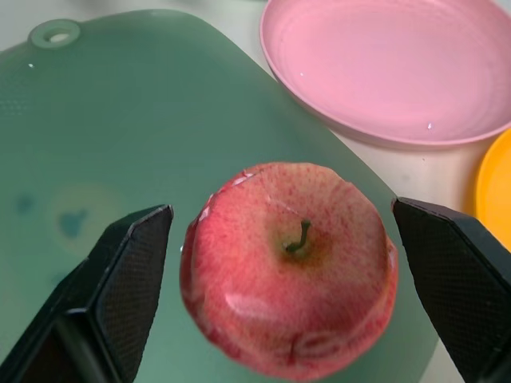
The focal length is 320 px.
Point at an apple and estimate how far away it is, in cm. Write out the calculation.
Position in the image: (288, 273)
Endpoints: (206, 202), (376, 339)
Size in the image = √((376 − 206)² + (339 − 202)²) = 218 px
Actual size ≈ 6.3 cm
Distance from the camera = focal length × actual size ÷ size in the image = 320 × 6.3 ÷ 218 = 9.2 cm
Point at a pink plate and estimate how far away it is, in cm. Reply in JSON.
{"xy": [402, 72], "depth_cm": 25.1}
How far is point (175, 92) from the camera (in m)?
0.23
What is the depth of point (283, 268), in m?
0.09
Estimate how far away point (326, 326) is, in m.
0.08
